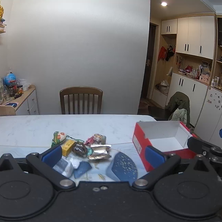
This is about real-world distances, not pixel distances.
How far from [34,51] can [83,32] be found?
55.4cm

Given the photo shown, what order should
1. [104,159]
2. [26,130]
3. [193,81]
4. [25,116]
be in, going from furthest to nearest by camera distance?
[193,81] > [25,116] > [26,130] > [104,159]

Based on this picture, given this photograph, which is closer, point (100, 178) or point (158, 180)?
point (158, 180)

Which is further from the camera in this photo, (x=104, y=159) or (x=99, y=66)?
(x=99, y=66)

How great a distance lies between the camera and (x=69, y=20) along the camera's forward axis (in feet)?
3.354

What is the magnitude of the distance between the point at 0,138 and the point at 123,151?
0.652m

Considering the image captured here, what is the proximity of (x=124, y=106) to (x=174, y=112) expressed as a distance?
661 millimetres

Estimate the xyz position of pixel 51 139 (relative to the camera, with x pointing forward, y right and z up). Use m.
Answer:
(0.552, -0.284, -0.136)

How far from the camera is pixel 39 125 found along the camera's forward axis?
2.093 feet

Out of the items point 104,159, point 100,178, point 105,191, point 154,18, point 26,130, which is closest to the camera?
point 105,191

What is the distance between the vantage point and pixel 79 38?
3.751ft

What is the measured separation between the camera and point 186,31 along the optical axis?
6.016 feet

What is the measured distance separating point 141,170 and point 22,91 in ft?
3.935

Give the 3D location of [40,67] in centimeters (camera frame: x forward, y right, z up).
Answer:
(115.0, -74.3, 47.5)

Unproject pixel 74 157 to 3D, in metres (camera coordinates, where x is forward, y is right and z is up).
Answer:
(0.476, -0.146, -0.189)

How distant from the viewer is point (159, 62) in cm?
296.2

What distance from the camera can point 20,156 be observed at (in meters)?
0.417

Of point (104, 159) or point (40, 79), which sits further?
point (40, 79)

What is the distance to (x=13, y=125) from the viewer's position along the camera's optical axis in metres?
0.601

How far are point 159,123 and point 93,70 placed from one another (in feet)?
3.231

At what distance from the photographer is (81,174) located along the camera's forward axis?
15.98 inches

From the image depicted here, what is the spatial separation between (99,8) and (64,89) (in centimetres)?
96.1

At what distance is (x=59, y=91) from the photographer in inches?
52.30
